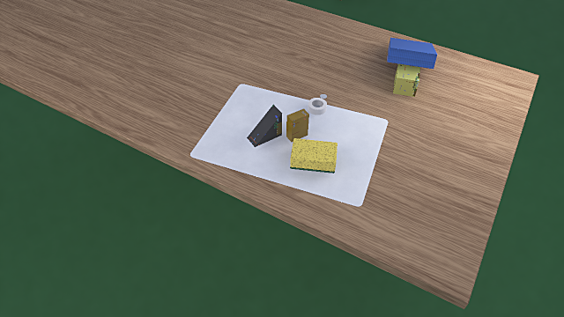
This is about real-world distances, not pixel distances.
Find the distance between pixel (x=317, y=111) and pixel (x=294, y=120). about 13.8 cm
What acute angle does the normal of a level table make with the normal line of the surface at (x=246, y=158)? about 0°
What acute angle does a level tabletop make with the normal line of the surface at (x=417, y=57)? about 23°
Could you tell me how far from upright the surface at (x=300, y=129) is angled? about 0°
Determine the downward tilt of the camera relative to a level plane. about 47°
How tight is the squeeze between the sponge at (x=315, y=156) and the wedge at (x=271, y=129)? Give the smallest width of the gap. about 5.7 cm
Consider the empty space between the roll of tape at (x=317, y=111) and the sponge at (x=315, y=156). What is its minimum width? about 13.6 cm
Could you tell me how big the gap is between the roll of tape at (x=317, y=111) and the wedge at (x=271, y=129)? about 11.5 cm
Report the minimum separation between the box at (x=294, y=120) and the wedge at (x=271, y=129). about 1.3 cm
